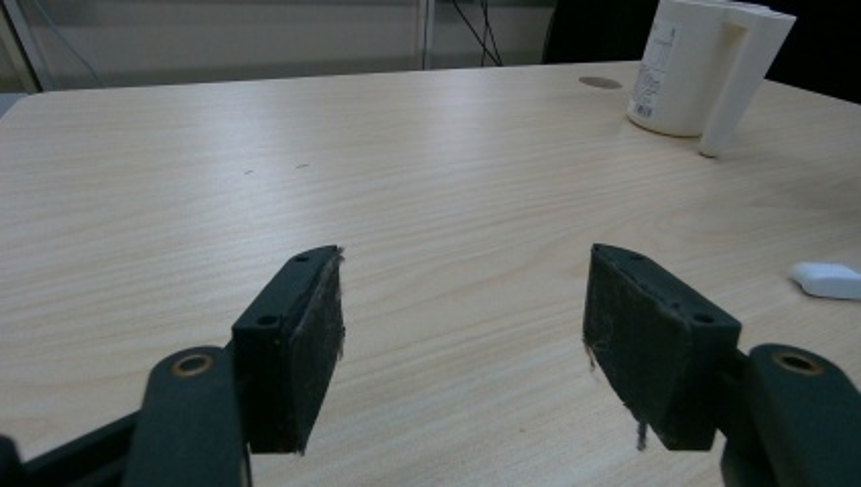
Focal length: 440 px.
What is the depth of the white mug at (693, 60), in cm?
33.3
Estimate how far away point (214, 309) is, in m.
0.173
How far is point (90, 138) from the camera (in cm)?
28.5
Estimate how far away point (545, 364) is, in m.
0.164
